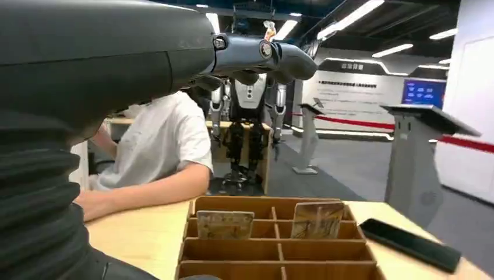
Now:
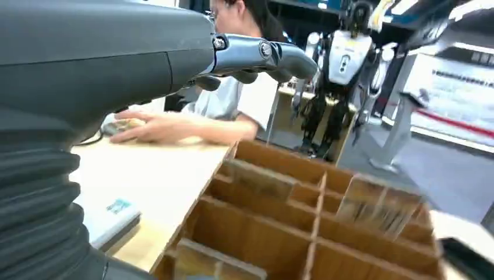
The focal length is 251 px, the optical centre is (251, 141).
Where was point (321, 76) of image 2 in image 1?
[233, 105]
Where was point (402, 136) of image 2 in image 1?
[312, 140]
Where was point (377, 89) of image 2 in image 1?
[282, 107]
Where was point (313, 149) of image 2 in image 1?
[242, 172]
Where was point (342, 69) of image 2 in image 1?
[249, 96]
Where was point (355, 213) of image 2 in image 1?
[304, 230]
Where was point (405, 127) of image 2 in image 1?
[312, 132]
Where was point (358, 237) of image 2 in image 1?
[311, 248]
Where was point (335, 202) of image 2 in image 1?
[287, 226]
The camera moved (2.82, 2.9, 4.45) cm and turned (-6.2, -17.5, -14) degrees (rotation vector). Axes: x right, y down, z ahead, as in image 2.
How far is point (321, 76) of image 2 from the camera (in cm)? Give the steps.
Match in image 1: (233, 105)
Lens distortion: small
With the camera's turn undone = (233, 105) rotated by (6.2, 17.5, 14) degrees = (324, 81)
Disparity in y = 81 − 76 = 5 px, too small to triangulate
Depth by eye ≈ 191.1 cm
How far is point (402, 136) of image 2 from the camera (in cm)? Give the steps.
Match in image 1: (312, 140)
Lens distortion: small
With the camera's turn undone = (312, 140) rotated by (6.2, 17.5, 14) degrees = (404, 138)
Disparity in x = 404 − 402 = 2 px, too small to triangulate
Depth by eye ≈ 278.4 cm
